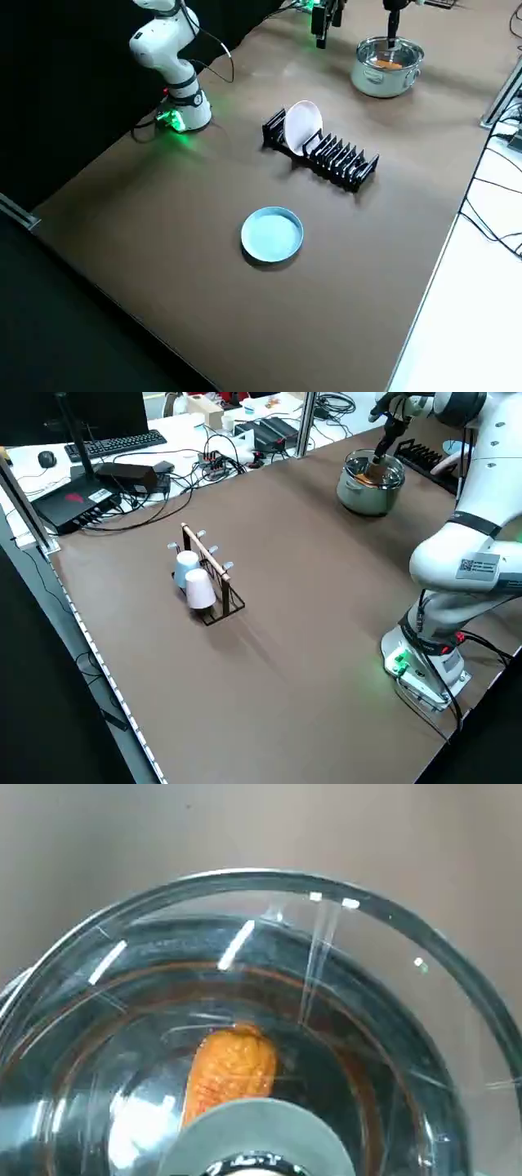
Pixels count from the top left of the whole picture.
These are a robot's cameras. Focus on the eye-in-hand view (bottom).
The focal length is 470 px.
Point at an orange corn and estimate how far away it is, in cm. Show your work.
Position in the image: (233, 1066)
Edges: (186, 1083), (276, 1050)
Span in pixels = sqrt((276 - 186)^2 + (1083 - 1050)^2) = 96 px
Actual span: about 4.8 cm
Distance = focal length * actual span / span in pixels = 470 * 4.8 / 96 = 23.5 cm
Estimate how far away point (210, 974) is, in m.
0.209
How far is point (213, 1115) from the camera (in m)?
0.151
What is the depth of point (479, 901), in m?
0.354
